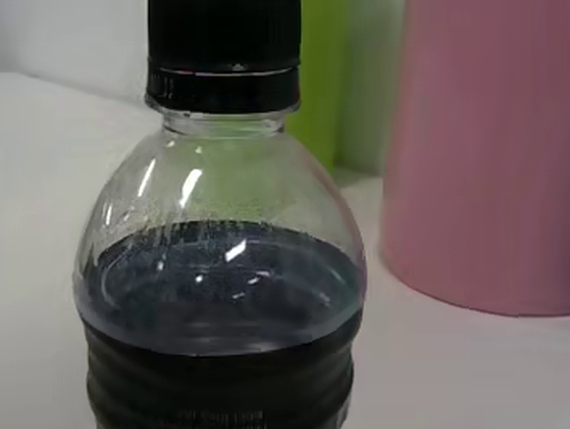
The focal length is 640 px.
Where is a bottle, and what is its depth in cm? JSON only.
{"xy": [219, 299], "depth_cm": 12.5}
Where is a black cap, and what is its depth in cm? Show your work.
Location: (218, 49)
Opposite edges: (148, 49), (298, 49)
Span in the image = 298 - 148 = 150 px
Actual span ≈ 2.9 cm
Distance from the camera = focal length · actual span / span in the image = 640 · 2.9 / 150 = 12.4 cm
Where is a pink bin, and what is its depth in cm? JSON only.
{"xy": [504, 157], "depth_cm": 32.6}
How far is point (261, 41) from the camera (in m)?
0.114
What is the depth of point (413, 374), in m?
0.317
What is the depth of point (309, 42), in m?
0.460
